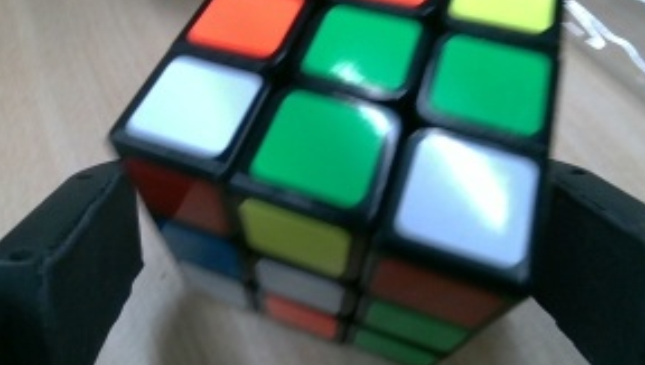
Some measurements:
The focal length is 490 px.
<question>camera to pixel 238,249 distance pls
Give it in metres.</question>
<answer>0.073m</answer>
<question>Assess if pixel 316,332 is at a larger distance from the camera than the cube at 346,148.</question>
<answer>Yes</answer>
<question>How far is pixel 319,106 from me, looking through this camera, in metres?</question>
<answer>0.060m</answer>
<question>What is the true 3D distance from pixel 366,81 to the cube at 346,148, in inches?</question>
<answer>0.4in</answer>
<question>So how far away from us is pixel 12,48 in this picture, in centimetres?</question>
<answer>14.8cm</answer>
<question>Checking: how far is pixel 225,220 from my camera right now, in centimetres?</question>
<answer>6.4cm</answer>
